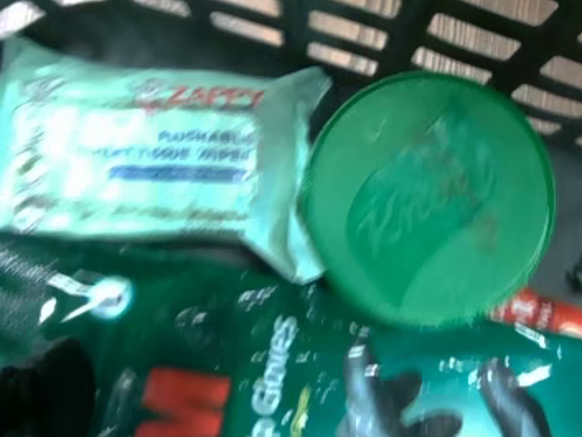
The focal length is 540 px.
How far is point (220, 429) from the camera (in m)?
0.20
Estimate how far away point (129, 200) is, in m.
0.18
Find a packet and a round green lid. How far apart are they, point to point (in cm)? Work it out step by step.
Packet: at (129, 154), depth ≈ 18.4 cm
Round green lid: at (429, 193), depth ≈ 13.9 cm
Gap in the image plane ≈ 9.9 cm
Depth gap = 18.4 - 13.9 = 4.5 cm
Total distance = √(gap in the image plane² + depth gap²) = √(9.9² + 4.5²) = 10.9 cm
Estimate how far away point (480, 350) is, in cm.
20.5
